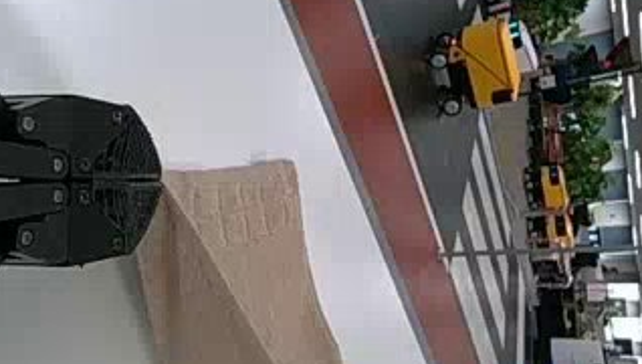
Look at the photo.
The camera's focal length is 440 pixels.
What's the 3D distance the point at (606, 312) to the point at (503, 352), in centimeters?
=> 371.7 centimeters or so.
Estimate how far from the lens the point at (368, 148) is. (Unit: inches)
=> I'd estimate 110.2 inches.
